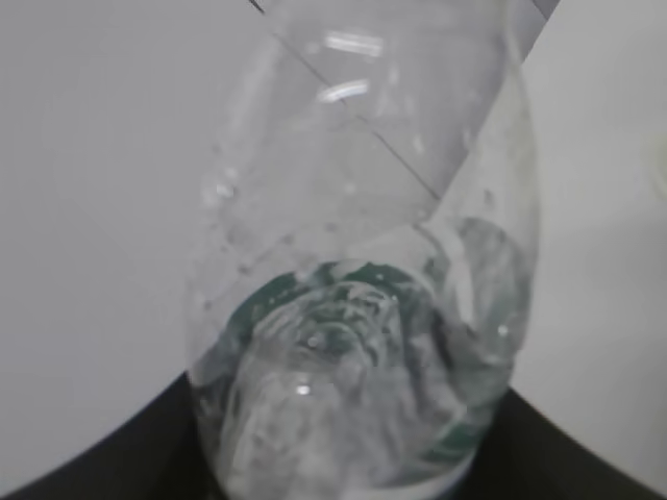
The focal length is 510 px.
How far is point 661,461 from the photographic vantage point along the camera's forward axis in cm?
20.7

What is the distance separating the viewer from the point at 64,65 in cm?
37.4

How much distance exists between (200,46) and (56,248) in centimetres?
19.6

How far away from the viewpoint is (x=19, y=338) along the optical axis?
339 mm

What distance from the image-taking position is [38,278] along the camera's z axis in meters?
0.349

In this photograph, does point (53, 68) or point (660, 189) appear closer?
point (660, 189)

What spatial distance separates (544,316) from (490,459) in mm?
245

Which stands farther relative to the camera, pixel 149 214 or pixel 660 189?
pixel 149 214

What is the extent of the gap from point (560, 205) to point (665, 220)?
8.8 centimetres

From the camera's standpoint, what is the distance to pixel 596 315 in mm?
282

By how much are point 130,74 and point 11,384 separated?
234mm

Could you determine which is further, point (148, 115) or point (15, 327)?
point (148, 115)

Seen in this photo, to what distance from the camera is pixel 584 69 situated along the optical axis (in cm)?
49.7

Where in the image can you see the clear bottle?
(365, 314)

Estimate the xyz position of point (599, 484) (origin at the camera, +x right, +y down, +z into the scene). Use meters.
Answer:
(0.036, 0.034, 0.069)

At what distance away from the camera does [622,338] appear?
0.260 m

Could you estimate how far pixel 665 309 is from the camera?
0.252 m

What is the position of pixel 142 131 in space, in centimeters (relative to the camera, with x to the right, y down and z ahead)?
(-14.6, -7.8, 39.4)
